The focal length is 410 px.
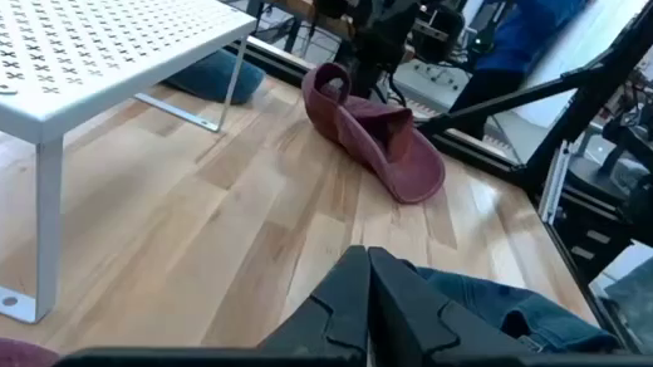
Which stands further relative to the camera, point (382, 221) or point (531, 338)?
point (382, 221)

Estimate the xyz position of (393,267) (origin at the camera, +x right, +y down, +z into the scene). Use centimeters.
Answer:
(1.5, 1.9, 9.1)

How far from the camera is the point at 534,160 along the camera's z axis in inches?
29.57

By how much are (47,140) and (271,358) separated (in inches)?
7.04

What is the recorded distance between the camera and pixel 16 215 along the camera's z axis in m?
0.29

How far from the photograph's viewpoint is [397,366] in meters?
0.07

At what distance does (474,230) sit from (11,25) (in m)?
0.52

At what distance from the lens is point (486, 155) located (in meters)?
0.80

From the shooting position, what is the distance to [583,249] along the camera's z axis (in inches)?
30.26

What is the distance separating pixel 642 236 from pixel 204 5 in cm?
80.7

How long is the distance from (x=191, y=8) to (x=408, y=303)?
375 millimetres

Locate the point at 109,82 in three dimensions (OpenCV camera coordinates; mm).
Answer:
(-109, -51, 207)

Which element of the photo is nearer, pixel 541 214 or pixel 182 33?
pixel 182 33

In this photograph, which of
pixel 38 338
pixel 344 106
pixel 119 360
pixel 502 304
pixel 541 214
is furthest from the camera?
pixel 541 214

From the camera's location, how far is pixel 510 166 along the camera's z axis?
79.8 centimetres

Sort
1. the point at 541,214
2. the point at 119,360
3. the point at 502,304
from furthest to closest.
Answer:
1. the point at 541,214
2. the point at 502,304
3. the point at 119,360

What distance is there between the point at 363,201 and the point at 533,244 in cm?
27.8

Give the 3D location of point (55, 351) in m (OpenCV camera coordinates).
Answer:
(-0.155, 0.096, 0.227)

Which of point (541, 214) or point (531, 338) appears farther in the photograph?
point (541, 214)

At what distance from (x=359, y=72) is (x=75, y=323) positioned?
548 millimetres

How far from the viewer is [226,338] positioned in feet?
0.92

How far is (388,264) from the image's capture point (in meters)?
0.09

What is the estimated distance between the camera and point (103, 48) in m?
0.24
